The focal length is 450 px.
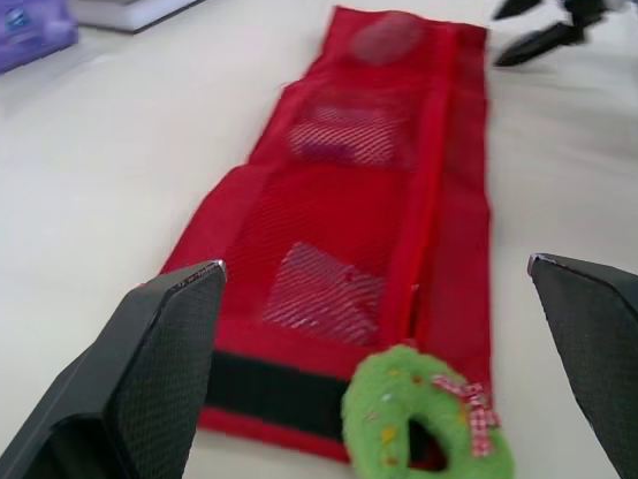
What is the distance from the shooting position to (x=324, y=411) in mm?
179

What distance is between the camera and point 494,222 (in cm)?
27.2

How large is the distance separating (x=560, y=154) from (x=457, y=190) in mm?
100

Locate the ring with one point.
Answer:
(430, 446)

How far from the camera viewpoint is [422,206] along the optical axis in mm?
270

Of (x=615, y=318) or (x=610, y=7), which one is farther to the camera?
(x=610, y=7)

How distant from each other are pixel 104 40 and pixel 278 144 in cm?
35.8

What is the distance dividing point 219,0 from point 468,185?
1.682 feet

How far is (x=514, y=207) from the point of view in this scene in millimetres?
282

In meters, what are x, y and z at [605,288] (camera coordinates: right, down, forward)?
(0.048, 0.008, 0.073)

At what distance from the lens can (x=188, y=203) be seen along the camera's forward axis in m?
0.294

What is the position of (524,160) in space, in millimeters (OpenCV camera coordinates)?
(150, -57, 320)

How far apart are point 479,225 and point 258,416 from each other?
0.168 m

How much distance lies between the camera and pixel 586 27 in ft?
1.279

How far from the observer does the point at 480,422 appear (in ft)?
0.528

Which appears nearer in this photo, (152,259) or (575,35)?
(152,259)

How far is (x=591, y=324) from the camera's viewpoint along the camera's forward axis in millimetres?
78
